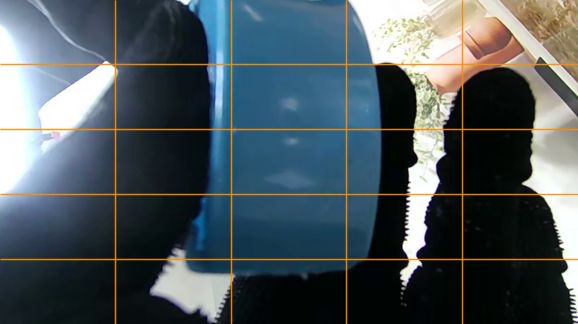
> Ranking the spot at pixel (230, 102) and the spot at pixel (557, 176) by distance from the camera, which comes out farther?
the spot at pixel (557, 176)
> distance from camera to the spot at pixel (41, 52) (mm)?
3083 millimetres
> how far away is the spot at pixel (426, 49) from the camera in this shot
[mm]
683 millimetres
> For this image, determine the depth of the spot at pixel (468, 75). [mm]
630 millimetres
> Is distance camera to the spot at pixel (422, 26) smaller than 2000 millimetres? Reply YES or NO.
YES
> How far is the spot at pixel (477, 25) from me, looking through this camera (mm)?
640 millimetres
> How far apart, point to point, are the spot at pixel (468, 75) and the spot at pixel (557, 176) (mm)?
219 millimetres
